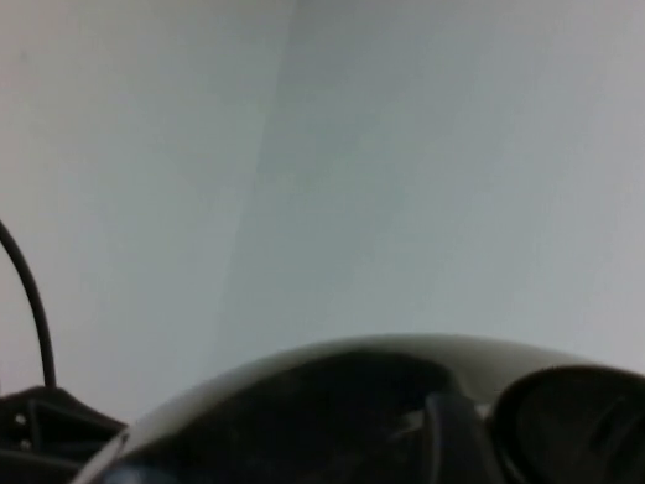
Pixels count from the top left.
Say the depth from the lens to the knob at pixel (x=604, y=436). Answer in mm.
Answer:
113 millimetres.
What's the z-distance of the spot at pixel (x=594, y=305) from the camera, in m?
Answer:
0.589 metres.
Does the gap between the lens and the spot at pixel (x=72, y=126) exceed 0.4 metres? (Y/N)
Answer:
Y.
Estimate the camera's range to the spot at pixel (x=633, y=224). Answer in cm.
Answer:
58.4 centimetres.
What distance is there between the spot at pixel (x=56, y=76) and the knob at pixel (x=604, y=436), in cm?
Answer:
69.5 centimetres.
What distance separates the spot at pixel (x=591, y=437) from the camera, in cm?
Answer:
11.3 centimetres.
